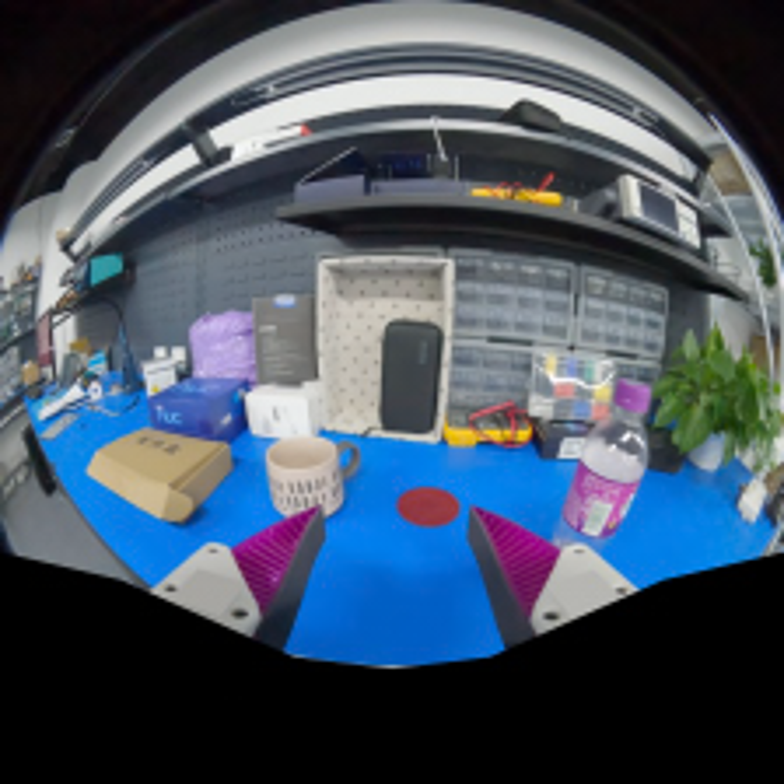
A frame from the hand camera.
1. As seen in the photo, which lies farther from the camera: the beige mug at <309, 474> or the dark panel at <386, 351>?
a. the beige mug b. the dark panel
b
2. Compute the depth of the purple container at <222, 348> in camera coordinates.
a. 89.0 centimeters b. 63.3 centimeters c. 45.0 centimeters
b
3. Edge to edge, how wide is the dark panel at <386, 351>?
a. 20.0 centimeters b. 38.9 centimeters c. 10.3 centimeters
c
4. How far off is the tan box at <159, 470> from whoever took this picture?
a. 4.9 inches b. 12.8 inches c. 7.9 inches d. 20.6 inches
b
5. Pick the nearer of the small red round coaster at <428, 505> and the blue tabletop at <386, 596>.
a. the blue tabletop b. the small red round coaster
a
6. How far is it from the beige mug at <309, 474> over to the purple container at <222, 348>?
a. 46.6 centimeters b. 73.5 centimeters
a
